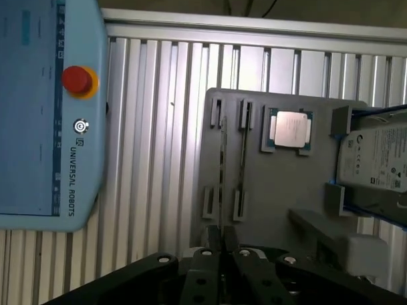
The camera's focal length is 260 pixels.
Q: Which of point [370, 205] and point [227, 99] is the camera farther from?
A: point [227, 99]
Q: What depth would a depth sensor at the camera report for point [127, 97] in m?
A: around 0.339 metres
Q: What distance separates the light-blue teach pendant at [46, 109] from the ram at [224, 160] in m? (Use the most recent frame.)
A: around 0.217 metres
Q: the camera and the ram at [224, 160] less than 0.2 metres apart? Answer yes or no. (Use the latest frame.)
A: no
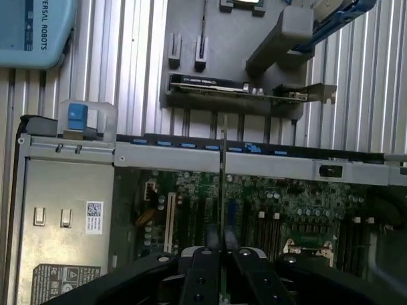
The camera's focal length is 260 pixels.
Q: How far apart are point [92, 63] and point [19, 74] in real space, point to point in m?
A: around 0.098 metres
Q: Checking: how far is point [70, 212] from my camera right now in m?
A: around 0.200 metres
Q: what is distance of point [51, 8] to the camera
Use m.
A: around 0.317 metres
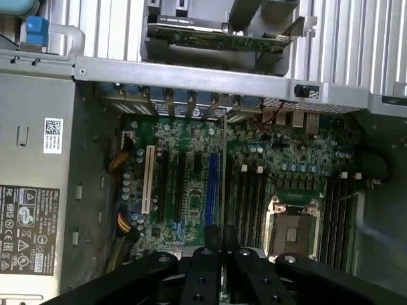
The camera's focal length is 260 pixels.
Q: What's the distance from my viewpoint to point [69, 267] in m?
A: around 0.208 metres
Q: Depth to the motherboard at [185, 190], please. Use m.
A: around 0.346 metres
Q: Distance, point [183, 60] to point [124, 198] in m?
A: around 0.200 metres
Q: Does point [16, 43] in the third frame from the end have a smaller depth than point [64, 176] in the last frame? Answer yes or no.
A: no
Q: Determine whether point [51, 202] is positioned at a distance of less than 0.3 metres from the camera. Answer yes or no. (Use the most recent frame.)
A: yes
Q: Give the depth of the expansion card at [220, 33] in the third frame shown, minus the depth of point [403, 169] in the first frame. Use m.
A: 0.061 metres
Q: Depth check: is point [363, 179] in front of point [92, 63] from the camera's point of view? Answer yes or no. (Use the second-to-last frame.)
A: yes
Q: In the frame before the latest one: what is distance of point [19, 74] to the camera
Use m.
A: around 0.351 metres
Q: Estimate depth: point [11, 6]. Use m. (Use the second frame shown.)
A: around 0.317 metres
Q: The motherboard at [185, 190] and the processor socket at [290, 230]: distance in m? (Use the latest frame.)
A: around 0.153 metres
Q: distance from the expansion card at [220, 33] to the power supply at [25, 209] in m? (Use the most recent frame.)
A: around 0.247 metres
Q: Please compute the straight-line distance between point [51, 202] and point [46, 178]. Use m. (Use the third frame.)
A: around 0.017 metres
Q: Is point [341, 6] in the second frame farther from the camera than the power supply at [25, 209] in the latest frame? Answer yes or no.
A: yes
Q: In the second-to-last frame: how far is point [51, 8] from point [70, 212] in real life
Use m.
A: around 0.267 metres
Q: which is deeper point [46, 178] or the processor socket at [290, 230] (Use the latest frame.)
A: the processor socket at [290, 230]
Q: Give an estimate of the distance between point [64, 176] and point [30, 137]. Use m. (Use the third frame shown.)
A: around 0.037 metres
